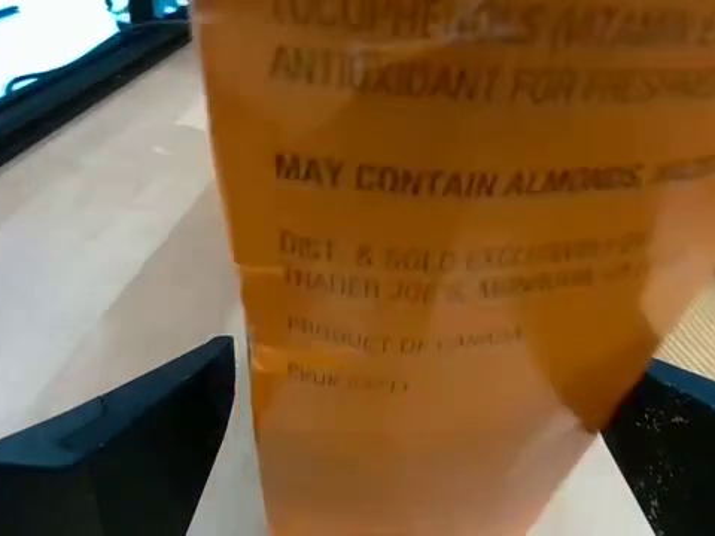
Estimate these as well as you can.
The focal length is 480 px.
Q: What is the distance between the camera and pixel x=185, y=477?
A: approx. 8.3 cm
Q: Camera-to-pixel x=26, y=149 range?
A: approx. 27.7 cm
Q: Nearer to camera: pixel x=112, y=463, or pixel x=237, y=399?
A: pixel x=112, y=463
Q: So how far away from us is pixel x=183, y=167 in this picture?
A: approx. 28.9 cm
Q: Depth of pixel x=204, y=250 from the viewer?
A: approx. 23.8 cm
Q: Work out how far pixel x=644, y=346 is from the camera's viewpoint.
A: approx. 7.1 cm
